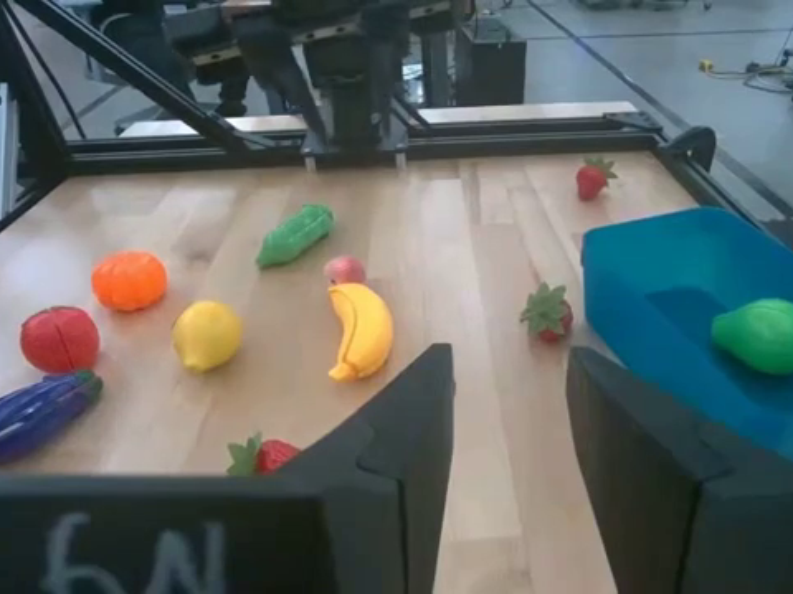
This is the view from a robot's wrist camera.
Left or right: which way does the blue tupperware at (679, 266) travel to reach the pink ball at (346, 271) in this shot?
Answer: left
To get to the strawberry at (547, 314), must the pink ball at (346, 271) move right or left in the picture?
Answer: right
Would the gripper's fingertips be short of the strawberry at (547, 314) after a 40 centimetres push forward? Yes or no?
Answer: no
